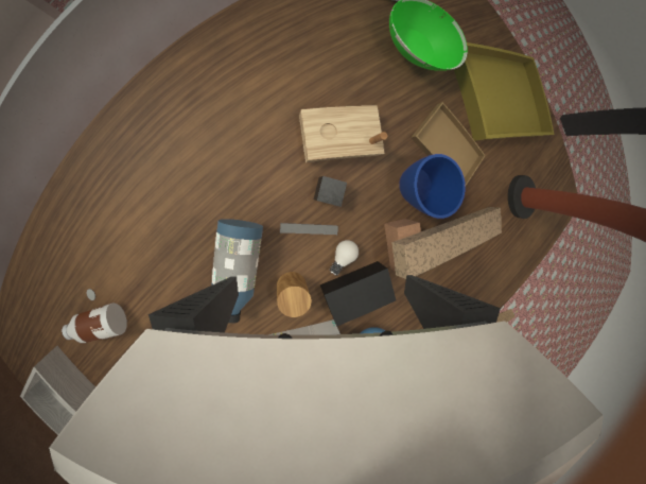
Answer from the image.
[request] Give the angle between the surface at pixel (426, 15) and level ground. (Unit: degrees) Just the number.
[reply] 62
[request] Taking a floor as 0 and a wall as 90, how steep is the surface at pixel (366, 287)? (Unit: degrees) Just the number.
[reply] 0
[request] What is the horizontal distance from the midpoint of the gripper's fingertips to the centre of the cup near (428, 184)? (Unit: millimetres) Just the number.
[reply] 203
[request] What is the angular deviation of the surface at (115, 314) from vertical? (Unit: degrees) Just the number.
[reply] 0
